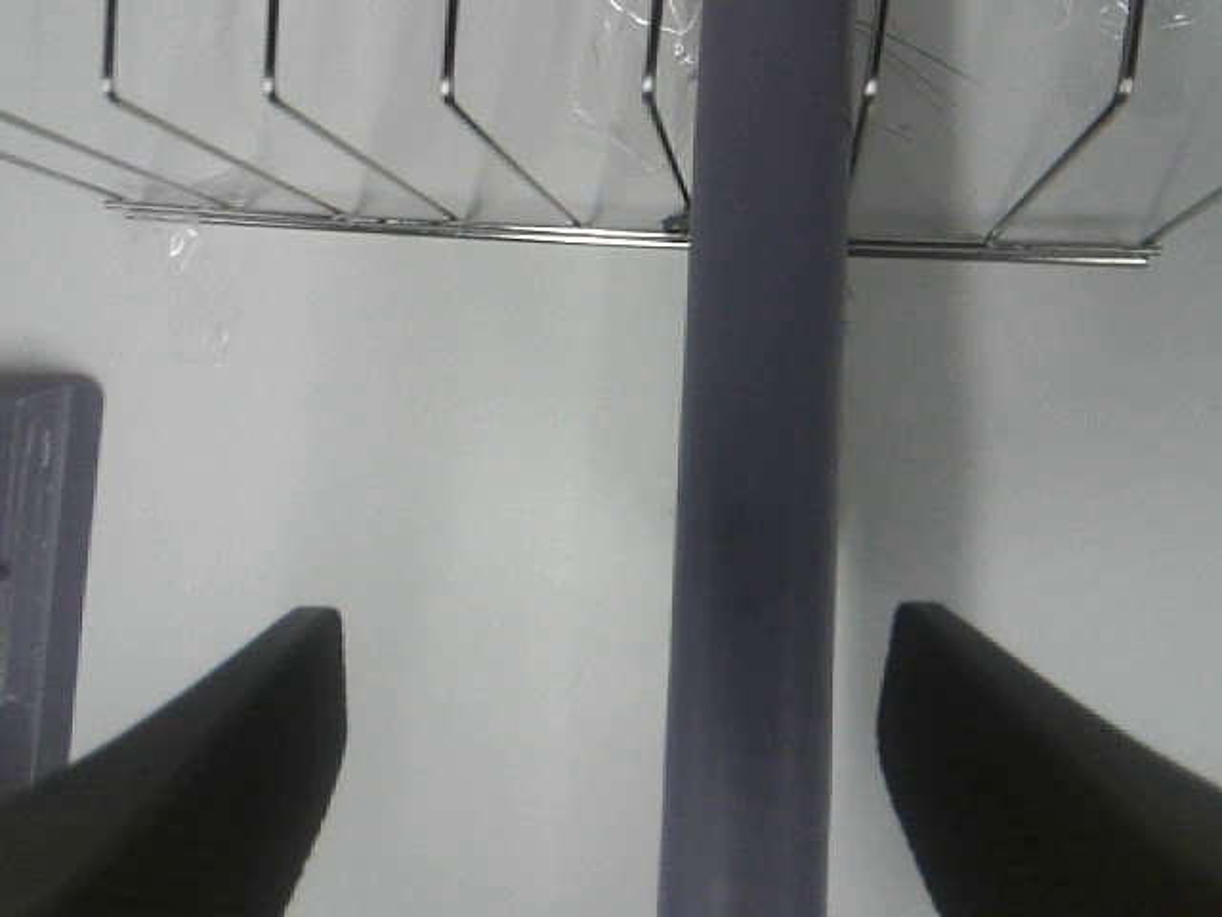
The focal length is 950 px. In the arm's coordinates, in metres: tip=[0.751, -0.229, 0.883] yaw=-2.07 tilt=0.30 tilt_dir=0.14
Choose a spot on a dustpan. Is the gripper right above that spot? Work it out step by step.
Dustpan: at (39, 554)
Going straight down, the gripper lands at: (698, 470)
Offset right in the picture: about -0.221 m
Offset up in the picture: about -0.039 m
Picture right, in the arm's axes = (cos(yaw), sin(yaw)) = (cos(-2.07), sin(-2.07)) = (-0.479, -0.878)
Picture up, in the arm's axes = (-sin(yaw), cos(yaw)) = (0.878, -0.479)
Move = offset right * picture right + offset up * picture up = -0.221 * (-0.479, -0.878) + (-0.039) * (0.878, -0.479) = (0.072, 0.213) m
Goal = tip + move = (0.751, -0.229) + (0.072, 0.213) = (0.823, -0.016) m
Distance to move = sqrt(0.072^2 + 0.213^2) = 0.225 m
Lined up (within 0.02 m)? 0.225 >= 0.02, so no
